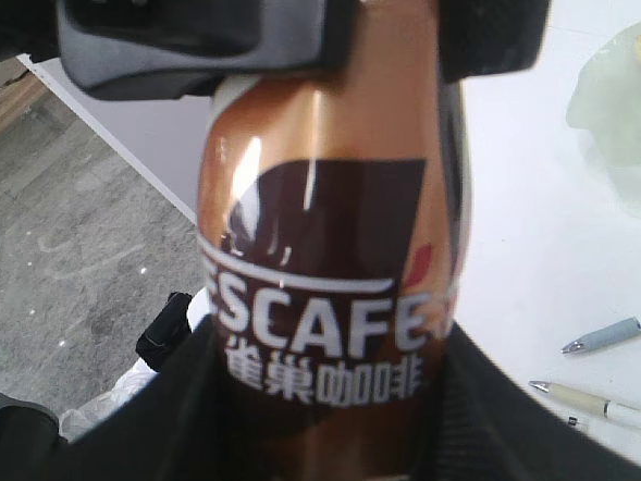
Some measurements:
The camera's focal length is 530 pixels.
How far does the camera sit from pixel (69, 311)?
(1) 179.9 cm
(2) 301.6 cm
(2) 301.6 cm
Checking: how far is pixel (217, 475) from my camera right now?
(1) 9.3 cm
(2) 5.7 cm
(1) 9.3 cm
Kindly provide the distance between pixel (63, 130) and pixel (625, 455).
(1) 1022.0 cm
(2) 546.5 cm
(2) 546.5 cm
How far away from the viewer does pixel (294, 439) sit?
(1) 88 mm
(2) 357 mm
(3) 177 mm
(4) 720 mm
(1) 88 mm
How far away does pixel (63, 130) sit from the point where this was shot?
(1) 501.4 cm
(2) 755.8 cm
(1) 501.4 cm
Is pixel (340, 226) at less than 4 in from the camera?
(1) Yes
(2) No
(1) Yes
